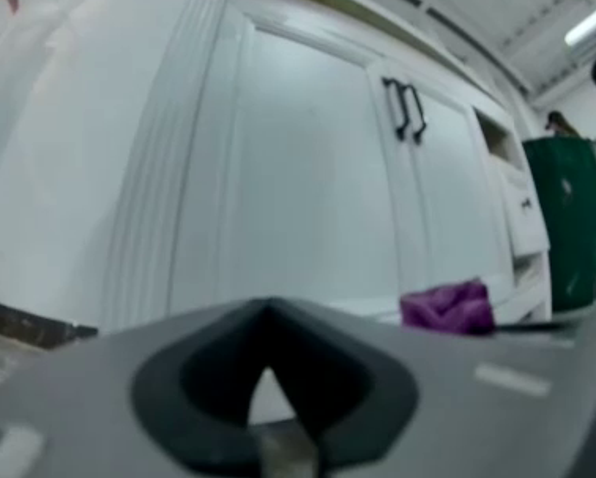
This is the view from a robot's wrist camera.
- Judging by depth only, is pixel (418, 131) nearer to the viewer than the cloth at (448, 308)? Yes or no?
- no
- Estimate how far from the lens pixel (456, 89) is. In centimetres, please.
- 44.2 cm
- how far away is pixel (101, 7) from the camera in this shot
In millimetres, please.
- 501 mm
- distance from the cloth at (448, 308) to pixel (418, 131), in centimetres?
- 26.5 cm
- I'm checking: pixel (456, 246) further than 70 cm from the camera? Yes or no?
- no
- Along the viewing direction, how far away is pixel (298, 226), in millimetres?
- 227 mm
